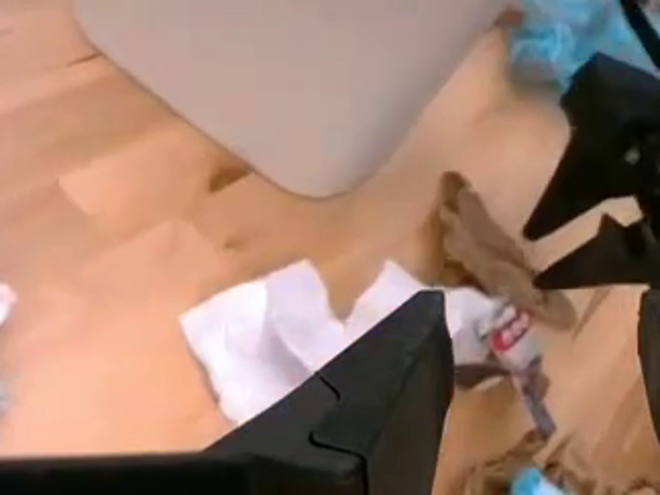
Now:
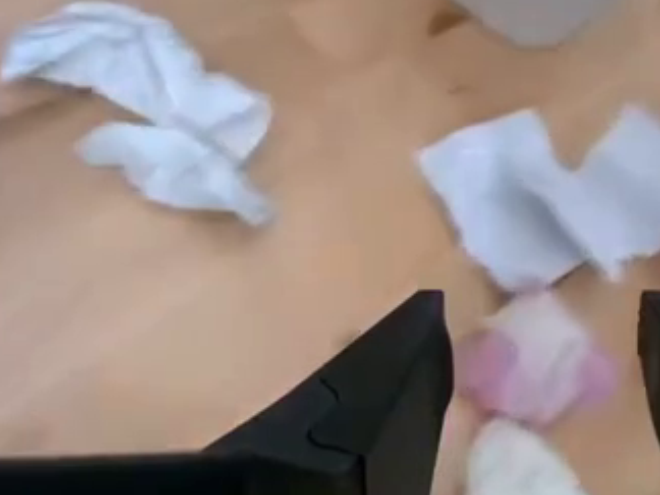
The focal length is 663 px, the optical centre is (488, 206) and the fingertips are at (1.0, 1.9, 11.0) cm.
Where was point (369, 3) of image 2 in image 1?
[148, 162]
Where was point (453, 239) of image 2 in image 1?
[213, 401]
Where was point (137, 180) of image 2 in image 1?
out of view
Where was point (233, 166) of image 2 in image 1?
out of view
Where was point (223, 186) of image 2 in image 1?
out of view
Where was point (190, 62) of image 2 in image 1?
out of view
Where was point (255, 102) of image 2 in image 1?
out of view
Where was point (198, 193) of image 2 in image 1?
out of view
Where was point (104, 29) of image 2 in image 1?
out of view
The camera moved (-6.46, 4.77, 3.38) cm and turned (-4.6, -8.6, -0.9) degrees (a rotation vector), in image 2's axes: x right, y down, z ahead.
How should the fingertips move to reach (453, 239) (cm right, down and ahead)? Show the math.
Same point in image 1: (213, 401)
Lens distortion: small
With the camera's turn undone = (213, 401) rotated by (4.6, 8.6, 0.9) degrees = (325, 333)
Shift in x = 325 − 453 = -128 px
Pixels from centre = 325 − 488 = -163 px
Depth = (focal length × move right − pixels from centre × move ahead) / shift = (663 × (-6.46) − (-163) × 3.38) / (-128) = (-4282.98 − (-550.94)) / (-128) = -3732.04 / (-128) = 29.2 cm
Right of the camera = (x − centre x) × depth / focal length = (453 − 488) × 29.2 / 663 = -1.5 cm
Down from the camera = (y − centre y) × depth / focal length = (239 − 206) × 29.2 / 663 = 1.5 cm
Offset = (right, down, depth) − fingertips = (-1.5, 1.5, 29.2) − (1.0, 1.9, 11.0) = (-2.5, -0.4, 18.2) cm
If I closed now, would that point be between the fingertips? no
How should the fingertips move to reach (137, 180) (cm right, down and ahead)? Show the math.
Same point in image 1: out of view, so can't triangulate
Depth by eye ≈ 23.5 cm
Right of the camera = (x − centre x) × depth / focal length = (137 − 488) × 23.5 / 663 = -12.4 cm
Down from the camera = (y − centre y) × depth / focal length = (180 − 206) × 23.5 / 663 = -0.9 cm
Offset = (right, down, depth) − fingertips = (-12.4, -0.9, 23.5) − (1.0, 1.9, 11.0) = (-13.4, -2.8, 12.5) cm
If I closed now, would that point be between the fingertips? no
